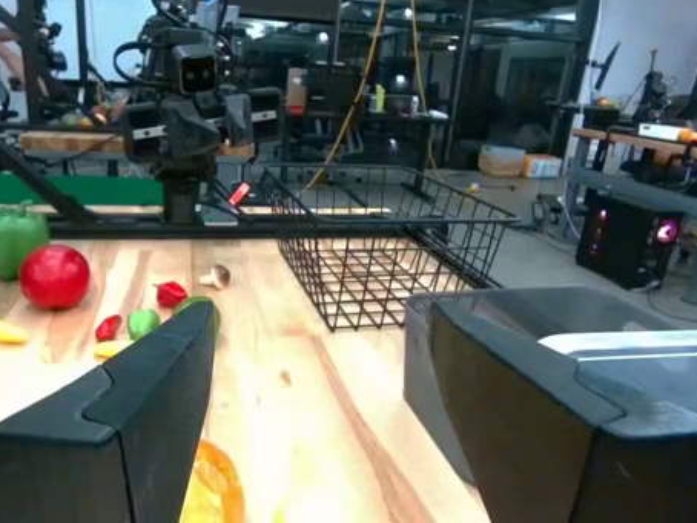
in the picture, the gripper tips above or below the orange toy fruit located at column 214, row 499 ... above
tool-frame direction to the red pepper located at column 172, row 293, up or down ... down
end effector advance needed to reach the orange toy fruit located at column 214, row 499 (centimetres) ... 12.8
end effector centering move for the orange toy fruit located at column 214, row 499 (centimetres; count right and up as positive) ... [-5.5, -19.1]
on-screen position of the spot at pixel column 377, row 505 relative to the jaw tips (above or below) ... below
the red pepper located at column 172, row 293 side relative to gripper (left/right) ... left
